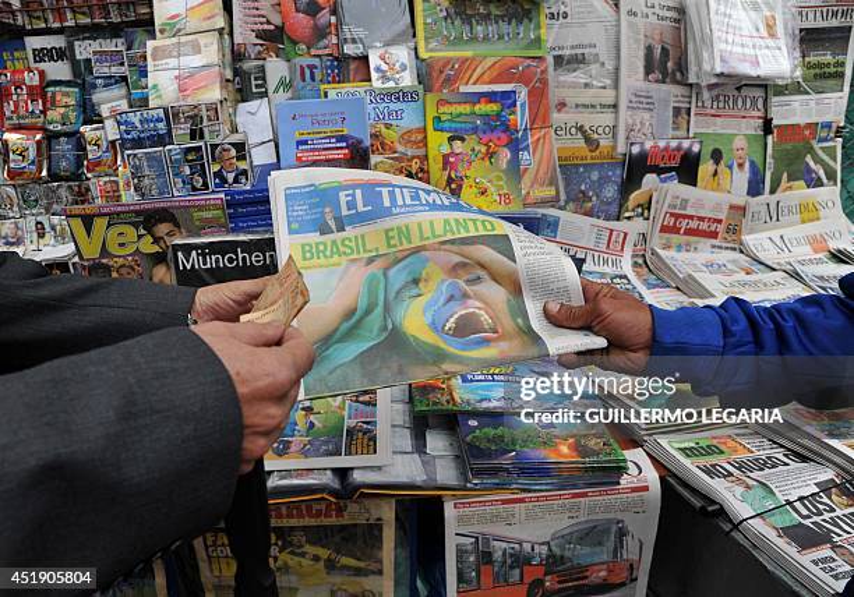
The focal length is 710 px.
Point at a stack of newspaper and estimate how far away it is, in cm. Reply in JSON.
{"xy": [716, 246], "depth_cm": 105.8}
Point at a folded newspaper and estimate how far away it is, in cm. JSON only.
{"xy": [415, 281], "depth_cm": 59.3}
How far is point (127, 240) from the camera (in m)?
0.764
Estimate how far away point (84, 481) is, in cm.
37.3
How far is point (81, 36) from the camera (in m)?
0.935
